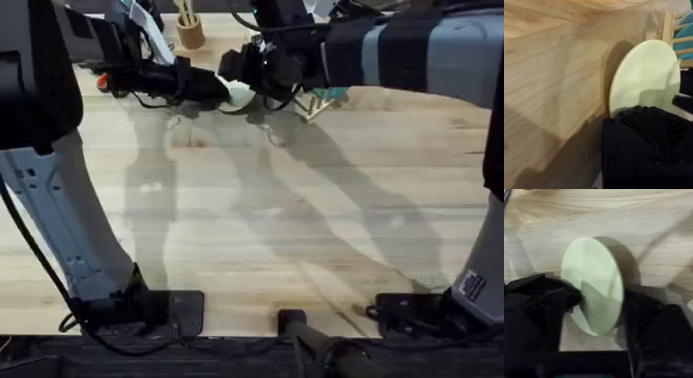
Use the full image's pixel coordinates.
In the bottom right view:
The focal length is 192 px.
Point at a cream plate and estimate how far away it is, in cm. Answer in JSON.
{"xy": [594, 286], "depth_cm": 22.1}
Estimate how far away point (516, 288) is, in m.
0.239
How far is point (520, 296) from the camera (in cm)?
20.9
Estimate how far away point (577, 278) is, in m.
0.244
